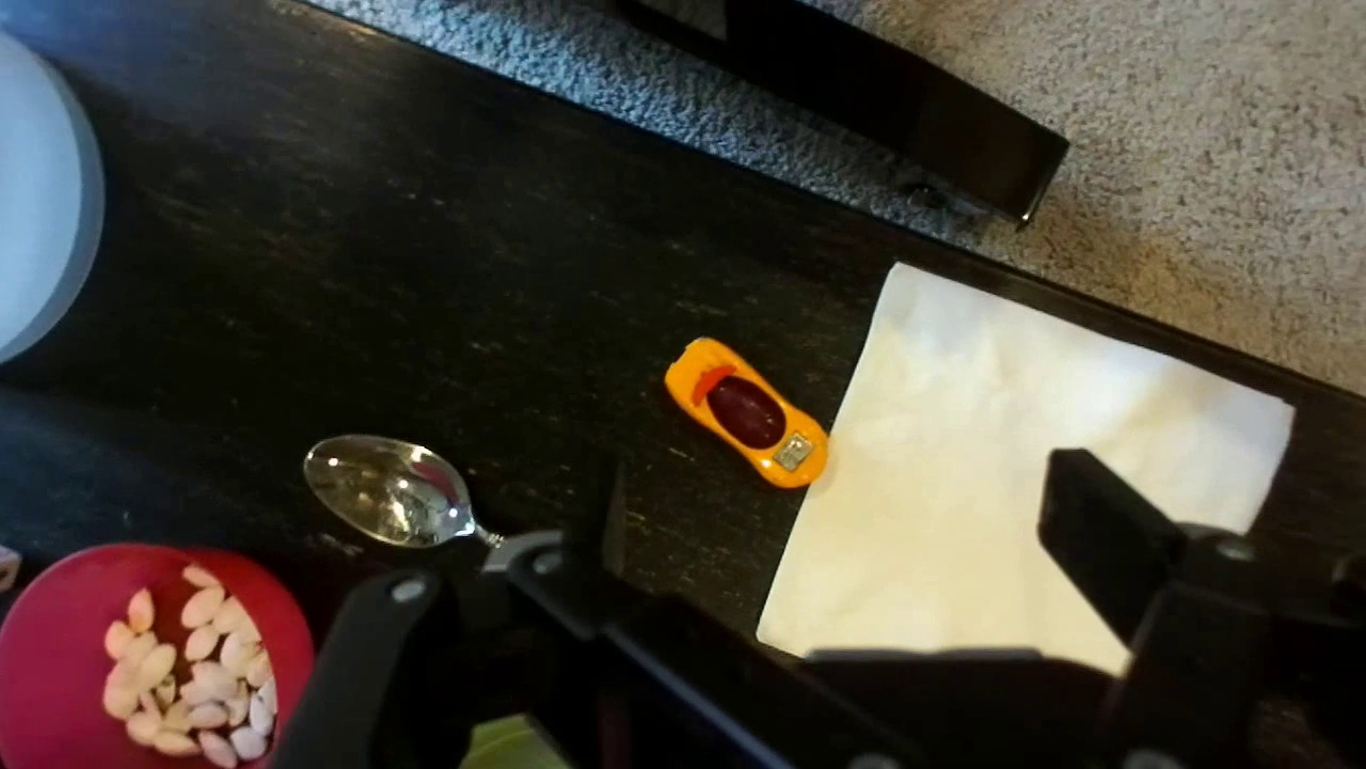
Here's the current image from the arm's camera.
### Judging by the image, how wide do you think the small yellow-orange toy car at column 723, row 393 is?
2.8 cm

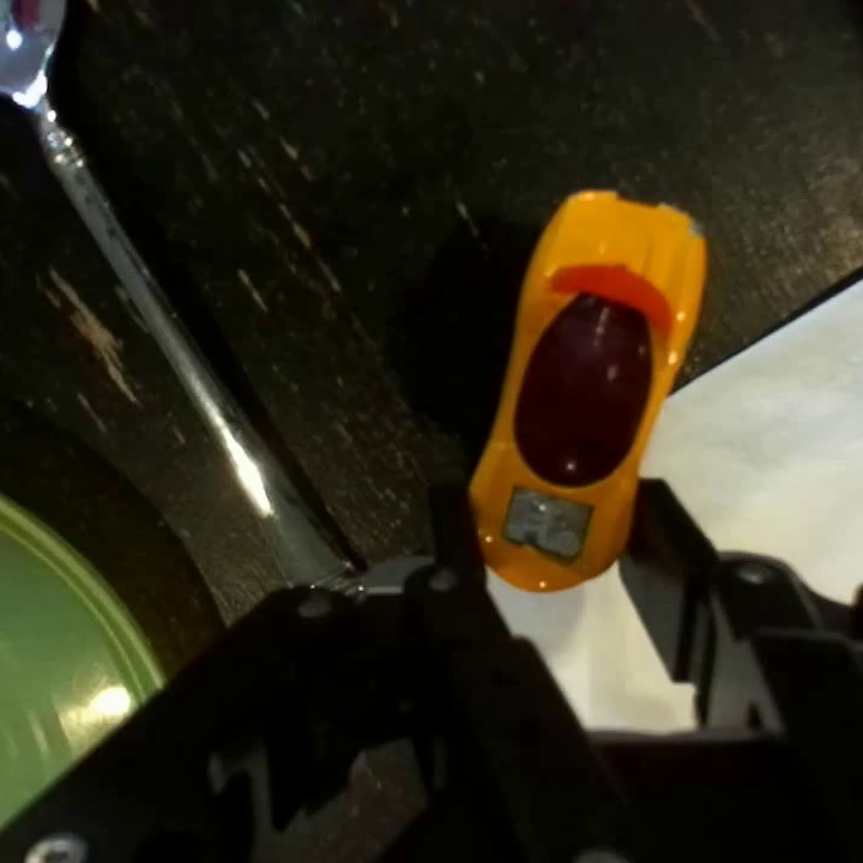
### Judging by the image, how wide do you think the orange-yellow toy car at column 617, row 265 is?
2.7 cm

